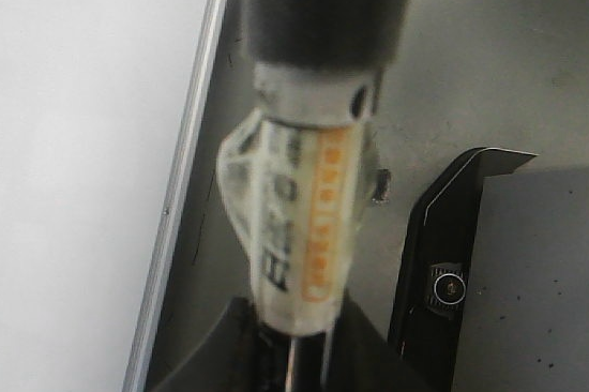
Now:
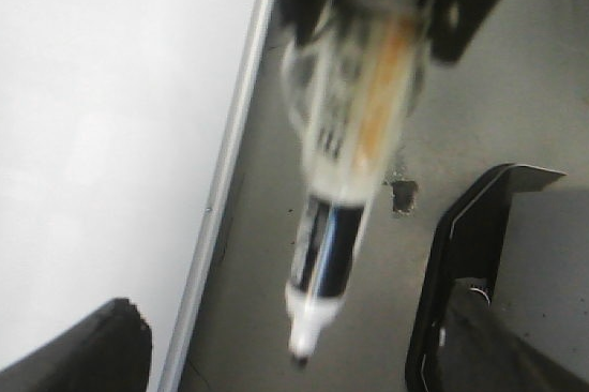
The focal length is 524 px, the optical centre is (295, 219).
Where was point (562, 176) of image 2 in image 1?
[533, 157]
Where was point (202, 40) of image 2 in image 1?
[150, 33]
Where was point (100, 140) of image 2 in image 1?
[41, 145]
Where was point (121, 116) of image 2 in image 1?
[63, 117]
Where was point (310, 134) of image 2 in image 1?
moved
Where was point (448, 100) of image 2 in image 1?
[417, 85]
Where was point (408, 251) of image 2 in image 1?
[384, 239]
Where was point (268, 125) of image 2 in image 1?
[237, 118]
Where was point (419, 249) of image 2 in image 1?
[395, 236]
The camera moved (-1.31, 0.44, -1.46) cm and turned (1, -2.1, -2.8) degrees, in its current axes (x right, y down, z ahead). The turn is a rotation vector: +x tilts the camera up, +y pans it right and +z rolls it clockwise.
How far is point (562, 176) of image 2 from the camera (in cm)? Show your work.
Match in image 1: (533, 157)
Lens distortion: small
With the camera's turn undone = (533, 157) rotated by (-1, 2.1, 2.8) degrees = (559, 178)
Parallax in x = 559 - 562 = -3 px, too small to triangulate
Depth by eye ≈ 90.8 cm
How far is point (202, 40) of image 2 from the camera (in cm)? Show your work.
Match in image 1: (150, 33)
Lens distortion: small
With the camera's turn undone = (150, 33) rotated by (-1, 2.1, 2.8) degrees = (180, 39)
Parallax in x = 180 - 202 = -22 px
Pixels from centre = 180 - 295 = -115 px
Depth = (focal length * move right - pixels from centre * move ahead) / parallax = (524 * (-1.31) - (-115) * (-1.46)) / (-22) = (-686.44 - 167.9) / (-22) = -854.34 / (-22) = 38.8 cm
